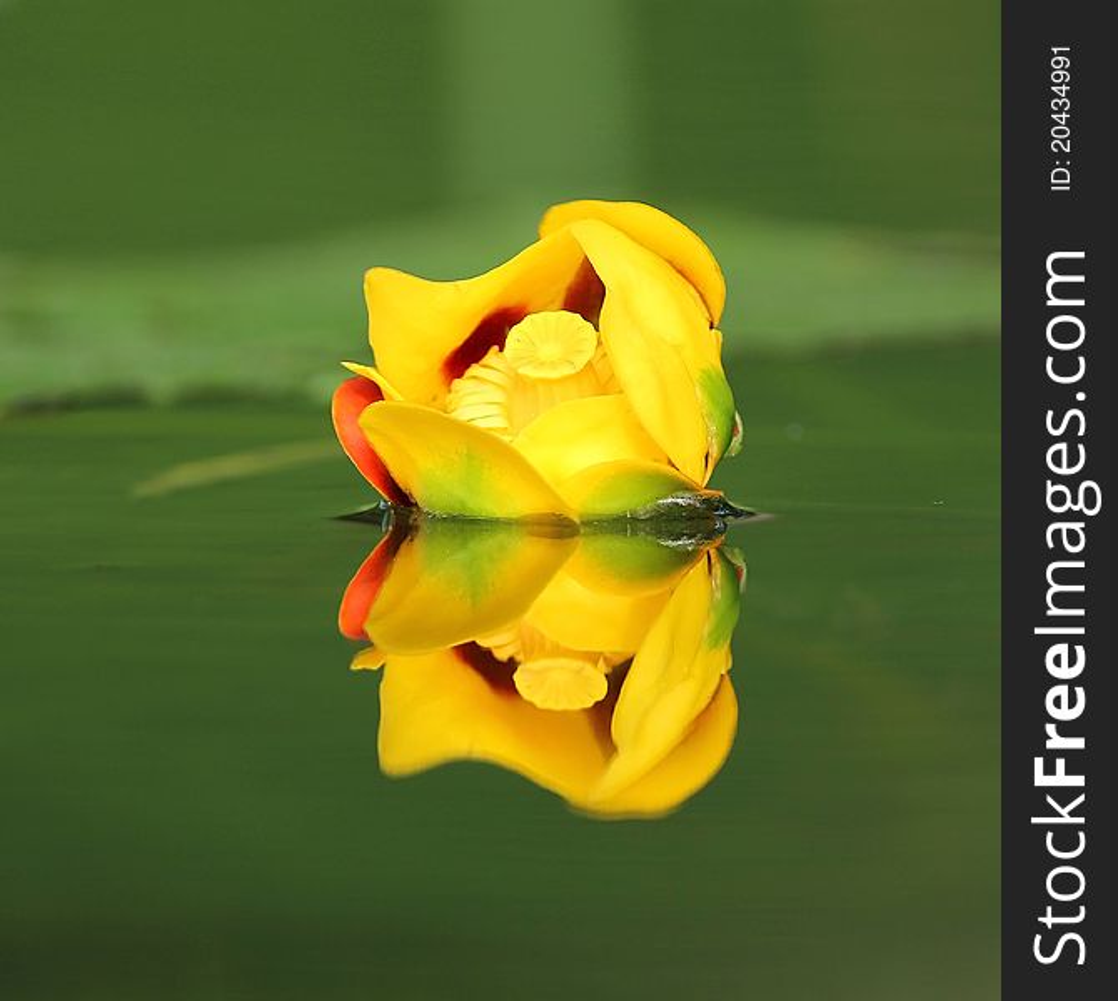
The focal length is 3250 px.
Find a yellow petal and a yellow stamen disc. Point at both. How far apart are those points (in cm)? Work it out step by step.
Yellow petal: pixel (654, 341), depth ≈ 39.4 cm
Yellow stamen disc: pixel (551, 344), depth ≈ 40.1 cm
Difference in the image plane ≈ 1.3 cm
Depth difference = 40.1 − 39.4 = 0.7 cm
Distance = √(difference in the image plane² + depth difference²) = √(1.3² + 0.7²) = 1.5 cm
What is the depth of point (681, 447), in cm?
39.7
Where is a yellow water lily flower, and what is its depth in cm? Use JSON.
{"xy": [548, 376], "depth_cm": 40.1}
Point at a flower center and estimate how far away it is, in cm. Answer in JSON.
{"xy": [533, 374], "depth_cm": 40.0}
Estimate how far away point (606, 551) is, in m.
0.394
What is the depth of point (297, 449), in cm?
48.3
